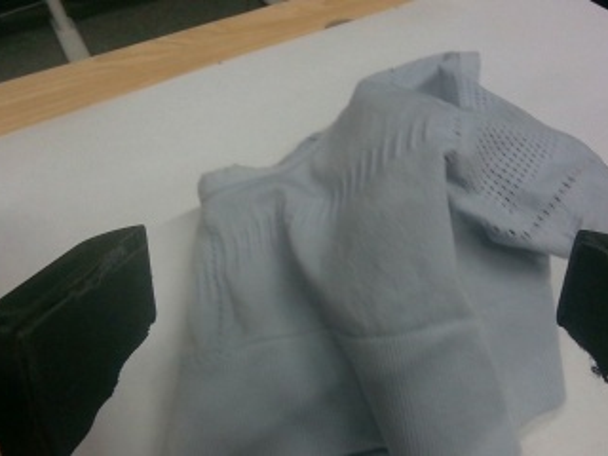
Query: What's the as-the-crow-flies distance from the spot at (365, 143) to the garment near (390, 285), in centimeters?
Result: My estimate is 6.7 centimeters.
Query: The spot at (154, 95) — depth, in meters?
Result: The depth is 0.324 meters.
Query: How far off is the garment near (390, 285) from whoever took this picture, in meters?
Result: The depth is 0.152 meters.
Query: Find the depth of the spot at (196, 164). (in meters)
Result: Around 0.283 meters.
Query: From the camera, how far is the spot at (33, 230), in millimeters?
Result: The spot at (33, 230) sits about 248 millimeters away.
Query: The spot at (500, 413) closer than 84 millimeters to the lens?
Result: no
